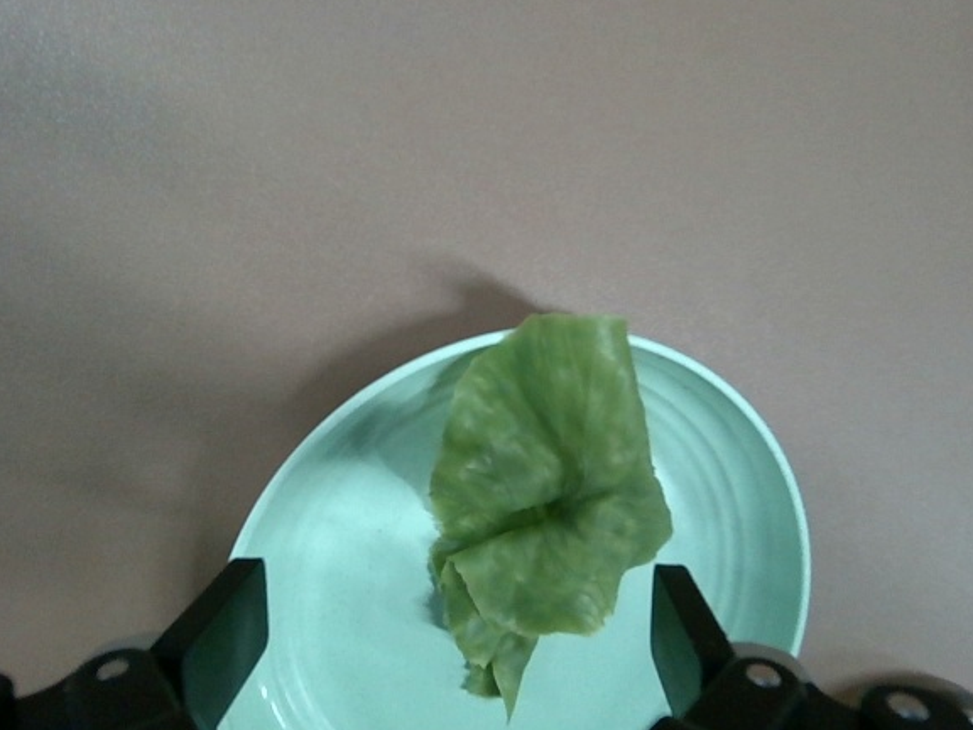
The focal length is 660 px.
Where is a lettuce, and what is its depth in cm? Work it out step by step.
Location: (543, 487)
Opposite edges: (439, 535), (658, 485)
Span in pixels = √((658 - 439)² + (535 - 485)²) = 225 px
Actual span ≈ 7.0 cm
Depth = focal length · actual span / span in pixels = 660 · 7.0 / 225 = 20.5 cm
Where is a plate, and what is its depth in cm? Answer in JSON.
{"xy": [358, 668], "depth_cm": 20.8}
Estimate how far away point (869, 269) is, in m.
0.248
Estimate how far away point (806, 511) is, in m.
0.256
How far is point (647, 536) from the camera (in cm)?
21.5
